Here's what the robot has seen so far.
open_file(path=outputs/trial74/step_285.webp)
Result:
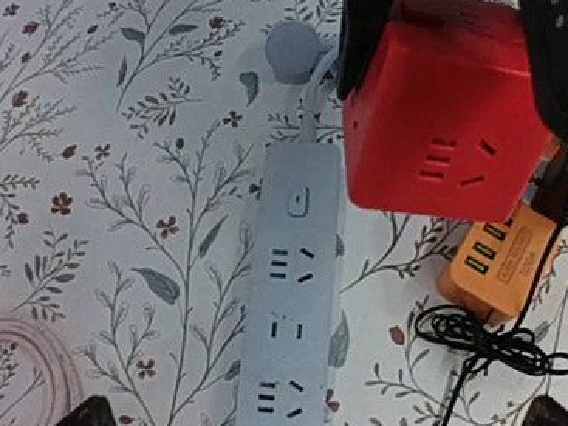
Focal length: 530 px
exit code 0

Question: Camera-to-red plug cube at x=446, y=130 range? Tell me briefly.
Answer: Depth: 14.4 cm.

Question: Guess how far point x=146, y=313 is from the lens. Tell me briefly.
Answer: I'd estimate 30.3 cm.

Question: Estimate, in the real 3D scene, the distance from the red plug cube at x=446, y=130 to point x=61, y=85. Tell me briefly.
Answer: My estimate is 32.1 cm.

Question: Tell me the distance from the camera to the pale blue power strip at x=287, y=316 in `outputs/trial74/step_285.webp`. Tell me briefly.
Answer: The depth is 26.7 cm.

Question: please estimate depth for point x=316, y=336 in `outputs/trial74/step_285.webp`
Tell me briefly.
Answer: 26.2 cm.

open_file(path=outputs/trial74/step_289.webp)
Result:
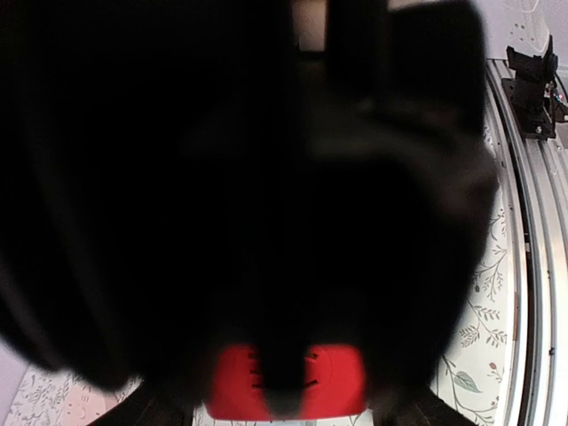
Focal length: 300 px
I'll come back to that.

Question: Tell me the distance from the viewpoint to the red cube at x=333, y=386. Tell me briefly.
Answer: Looks like 8.6 cm.

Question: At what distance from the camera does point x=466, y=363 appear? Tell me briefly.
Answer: Its depth is about 23.3 cm.

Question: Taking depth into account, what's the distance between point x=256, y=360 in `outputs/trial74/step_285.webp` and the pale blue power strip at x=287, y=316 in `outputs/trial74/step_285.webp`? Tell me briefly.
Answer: Just about 2.7 cm.

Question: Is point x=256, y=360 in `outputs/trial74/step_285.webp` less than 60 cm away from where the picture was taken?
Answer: Yes.

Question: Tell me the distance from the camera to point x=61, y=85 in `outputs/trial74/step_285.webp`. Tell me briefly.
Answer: Depth: 37.0 cm.

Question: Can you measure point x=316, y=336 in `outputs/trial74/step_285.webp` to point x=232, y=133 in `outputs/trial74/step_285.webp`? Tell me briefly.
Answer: Looks like 14.7 cm.

